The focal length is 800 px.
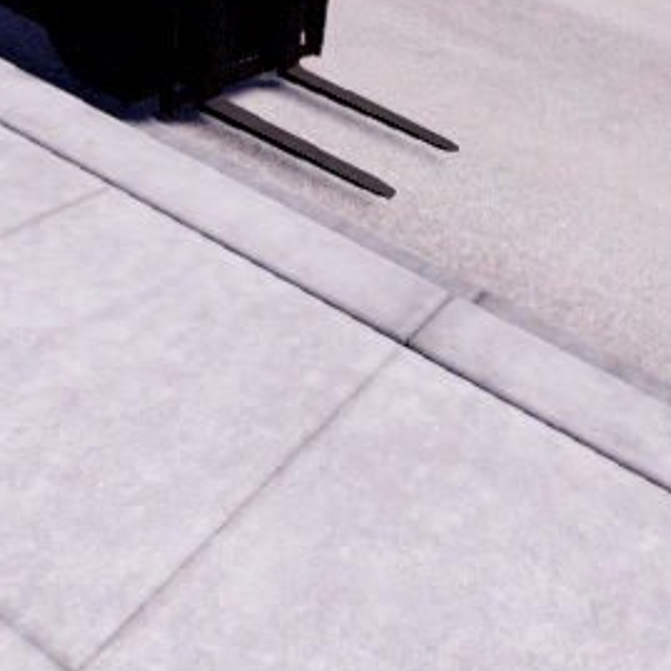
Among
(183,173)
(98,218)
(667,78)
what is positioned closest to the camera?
(98,218)

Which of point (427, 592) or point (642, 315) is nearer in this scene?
point (427, 592)

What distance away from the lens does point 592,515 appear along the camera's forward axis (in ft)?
7.06

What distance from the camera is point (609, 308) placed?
3.27 m

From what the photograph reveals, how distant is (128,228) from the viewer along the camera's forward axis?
9.30 feet

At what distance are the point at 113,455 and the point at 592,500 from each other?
1263 mm

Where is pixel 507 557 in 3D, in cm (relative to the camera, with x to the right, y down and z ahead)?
(45, 55, 203)

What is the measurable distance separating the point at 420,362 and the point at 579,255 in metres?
1.41

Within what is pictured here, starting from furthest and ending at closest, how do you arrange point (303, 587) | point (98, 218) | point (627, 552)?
point (98, 218) > point (627, 552) > point (303, 587)

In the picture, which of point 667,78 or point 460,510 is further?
point 667,78

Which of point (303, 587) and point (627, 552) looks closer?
point (303, 587)

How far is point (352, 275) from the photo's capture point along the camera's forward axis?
9.03ft

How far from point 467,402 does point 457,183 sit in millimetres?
1760

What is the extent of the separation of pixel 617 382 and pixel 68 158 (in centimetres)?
213

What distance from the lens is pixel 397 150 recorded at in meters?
4.02

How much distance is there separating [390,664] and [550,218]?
8.16ft

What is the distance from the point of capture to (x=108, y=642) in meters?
1.81

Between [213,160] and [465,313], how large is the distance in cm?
150

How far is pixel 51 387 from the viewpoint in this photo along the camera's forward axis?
2.29 m

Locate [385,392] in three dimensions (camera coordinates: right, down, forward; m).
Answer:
(0.17, 0.16, 2.40)

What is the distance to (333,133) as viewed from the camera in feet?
13.3

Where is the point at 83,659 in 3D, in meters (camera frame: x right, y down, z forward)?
(-0.48, 0.63, 1.78)

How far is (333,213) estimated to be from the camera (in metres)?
3.41
